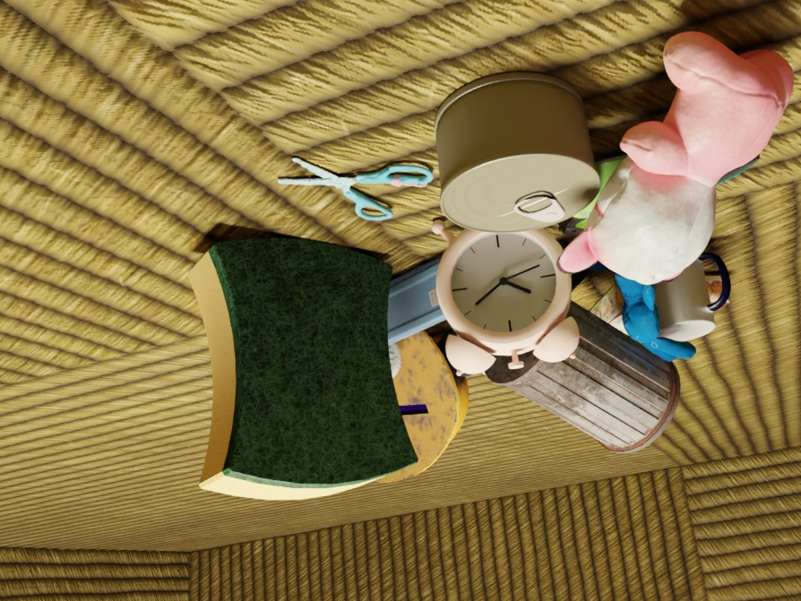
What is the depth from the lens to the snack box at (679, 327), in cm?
110.8
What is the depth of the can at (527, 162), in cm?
66.2
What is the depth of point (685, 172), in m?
0.594
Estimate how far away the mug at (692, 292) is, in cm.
97.7
